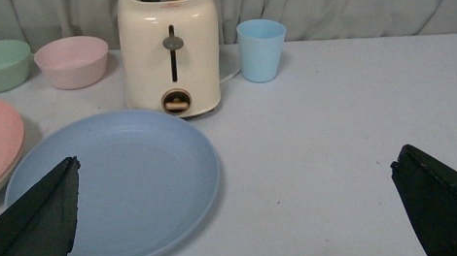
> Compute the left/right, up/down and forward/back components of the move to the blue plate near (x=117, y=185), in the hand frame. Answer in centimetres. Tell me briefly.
9.0 centimetres left, 25.7 centimetres down and 23.5 centimetres forward.
